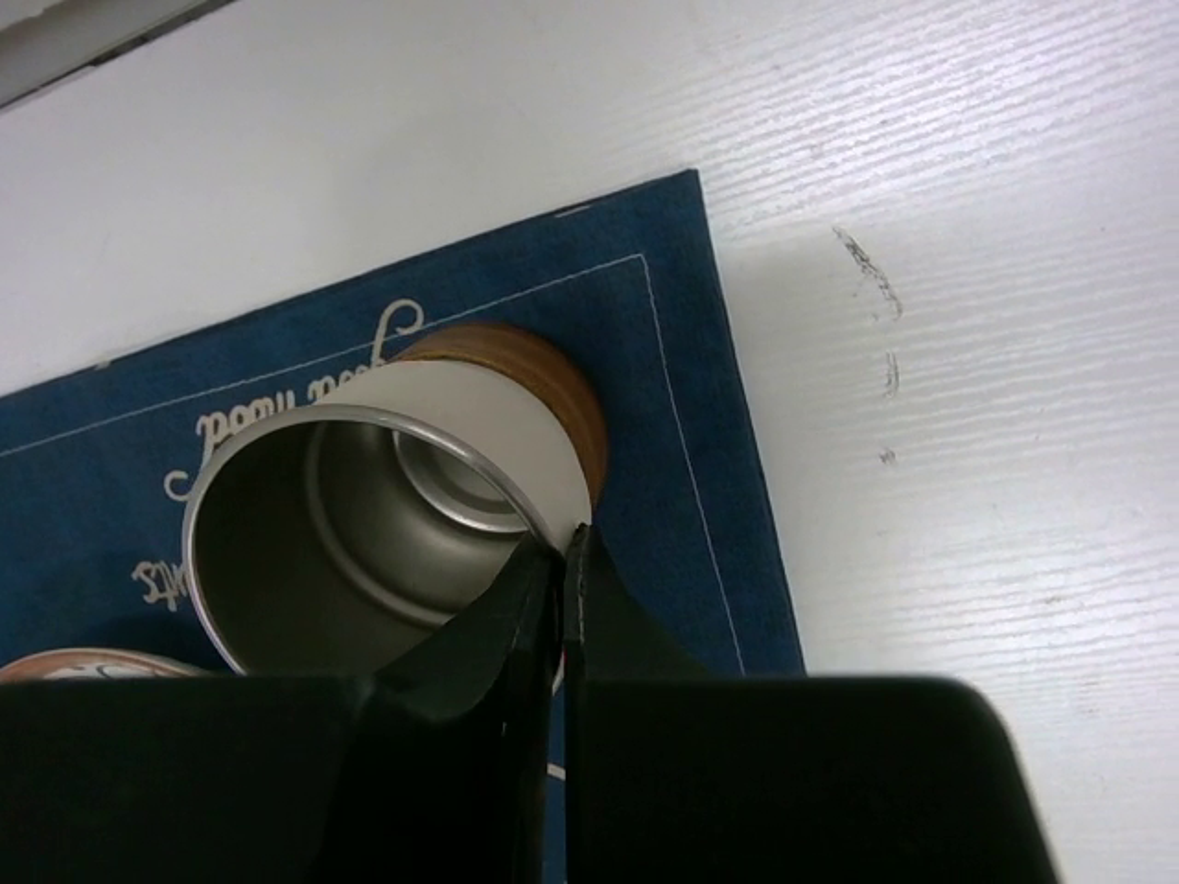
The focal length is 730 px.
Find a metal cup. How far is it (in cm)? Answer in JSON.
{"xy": [358, 514], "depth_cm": 18.4}
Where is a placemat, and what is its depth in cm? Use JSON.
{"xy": [612, 275], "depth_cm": 20.2}
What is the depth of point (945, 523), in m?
0.200
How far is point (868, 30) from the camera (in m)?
0.173
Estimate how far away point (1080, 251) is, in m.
0.175
